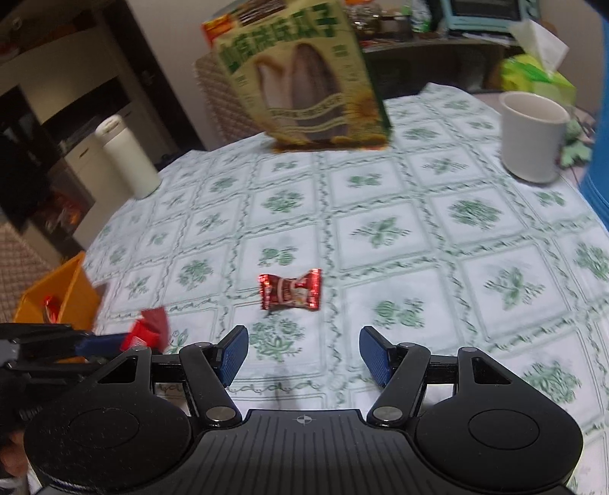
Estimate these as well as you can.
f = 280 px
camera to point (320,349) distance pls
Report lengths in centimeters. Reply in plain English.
The camera sees point (320,349) at a depth of 20.5 centimeters.
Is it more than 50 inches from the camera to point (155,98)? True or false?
true
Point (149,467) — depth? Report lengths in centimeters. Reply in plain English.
From the lens, point (149,467) is about 3.6 centimeters away.
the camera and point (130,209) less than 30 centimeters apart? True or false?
false
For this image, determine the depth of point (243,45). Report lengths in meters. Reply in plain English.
The estimated depth of point (243,45) from the camera is 0.278 meters.
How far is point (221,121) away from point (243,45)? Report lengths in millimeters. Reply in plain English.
A string stretched from point (221,121) to point (243,45) would measure 820 millimeters.
